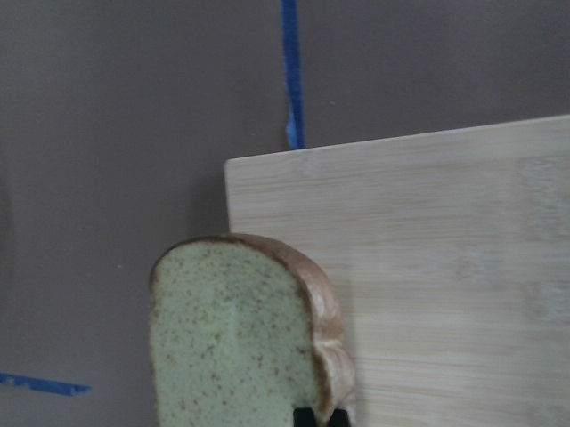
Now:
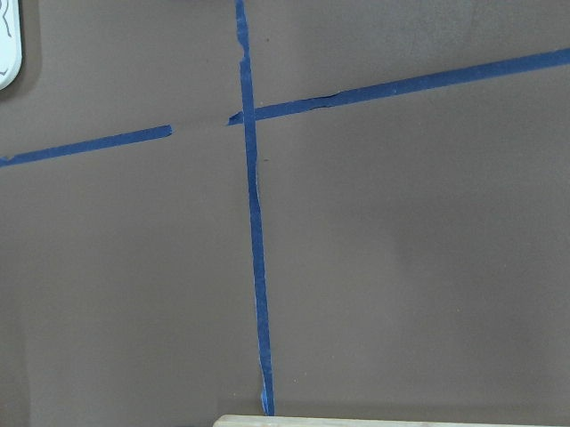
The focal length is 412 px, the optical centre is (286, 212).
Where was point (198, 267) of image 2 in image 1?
out of view
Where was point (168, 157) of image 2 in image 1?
out of view
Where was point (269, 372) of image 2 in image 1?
[300, 100]
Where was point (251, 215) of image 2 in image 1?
out of view
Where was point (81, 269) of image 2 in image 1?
[66, 15]
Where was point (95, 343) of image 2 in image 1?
[84, 105]
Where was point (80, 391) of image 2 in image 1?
[67, 166]
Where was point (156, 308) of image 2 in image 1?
[156, 45]
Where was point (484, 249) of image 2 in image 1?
out of view
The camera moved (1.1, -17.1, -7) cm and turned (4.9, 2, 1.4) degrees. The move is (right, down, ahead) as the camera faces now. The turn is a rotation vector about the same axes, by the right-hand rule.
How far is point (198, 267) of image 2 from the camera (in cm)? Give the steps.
Same point in image 1: out of view, so can't triangulate
Estimated depth ≈ 34.4 cm
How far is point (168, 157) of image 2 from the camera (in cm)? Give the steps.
Same point in image 1: out of view, so can't triangulate
Estimated depth ≈ 35.7 cm
